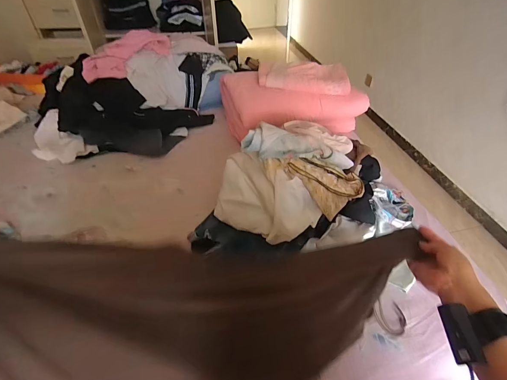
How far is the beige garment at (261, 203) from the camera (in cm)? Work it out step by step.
Endpoints: (222, 175), (317, 223)
Actual size ≈ 27.9 cm
Size in the image = sqrt((317 - 222)^2 + (223 - 175)^2) = 106 px
Focal length ≈ 290 px
Depth = focal length * actual size / size in the image = 290 * 27.9 / 106 = 76.3 cm
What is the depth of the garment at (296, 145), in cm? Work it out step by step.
Endpoints: (245, 135), (352, 150)
Actual size ≈ 28.0 cm
Size in the image = sqrt((352 - 245)^2 + (150 - 135)^2) = 108 px
Depth = focal length * actual size / size in the image = 290 * 28.0 / 108 = 75.2 cm
